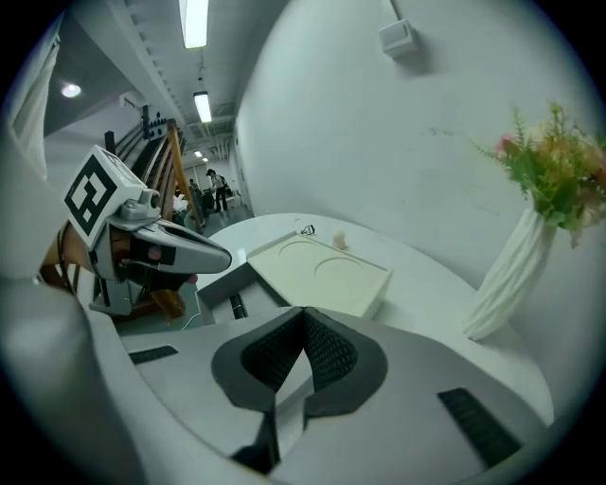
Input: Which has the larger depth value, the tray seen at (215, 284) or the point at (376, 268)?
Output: Farther: the tray seen at (215, 284)
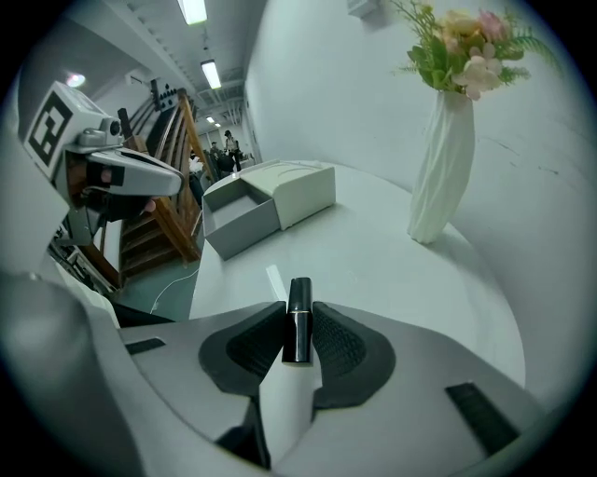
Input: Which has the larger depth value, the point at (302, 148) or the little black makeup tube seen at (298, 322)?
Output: Farther: the point at (302, 148)
